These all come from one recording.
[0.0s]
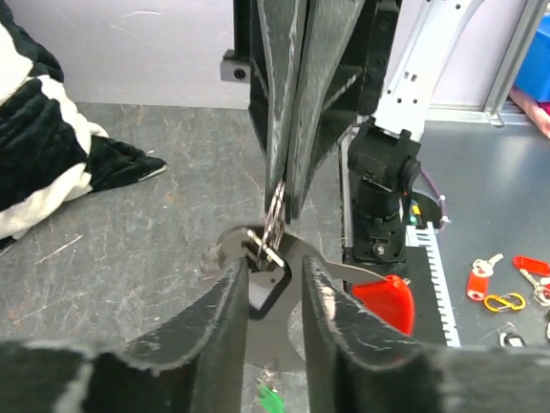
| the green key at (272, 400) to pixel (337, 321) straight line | 37.2 cm |
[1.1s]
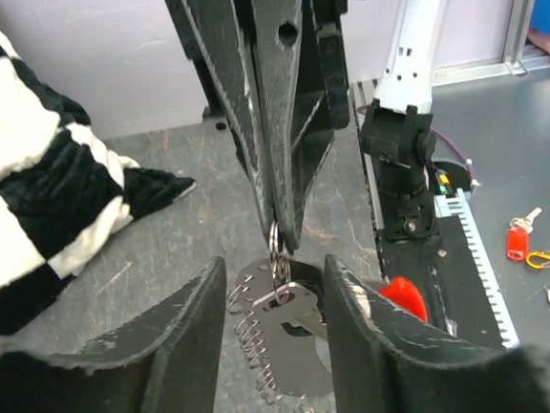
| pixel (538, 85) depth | 70.9 cm |
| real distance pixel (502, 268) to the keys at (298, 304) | 43.4 cm |
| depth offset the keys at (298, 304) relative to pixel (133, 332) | 7.1 cm |
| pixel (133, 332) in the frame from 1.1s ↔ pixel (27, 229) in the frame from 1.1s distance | 54.8 cm |
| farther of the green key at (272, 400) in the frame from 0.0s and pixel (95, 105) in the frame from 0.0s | pixel (95, 105) in the frame from 0.0s |
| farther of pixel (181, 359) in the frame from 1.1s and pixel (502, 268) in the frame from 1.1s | pixel (502, 268) in the frame from 1.1s |
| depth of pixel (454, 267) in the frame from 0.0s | 54.6 cm |
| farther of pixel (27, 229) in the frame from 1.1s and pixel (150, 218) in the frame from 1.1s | pixel (150, 218) in the frame from 1.1s |
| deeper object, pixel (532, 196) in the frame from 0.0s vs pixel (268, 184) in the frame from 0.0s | pixel (532, 196) in the frame from 0.0s |
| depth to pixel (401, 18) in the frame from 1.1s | 47.4 cm |
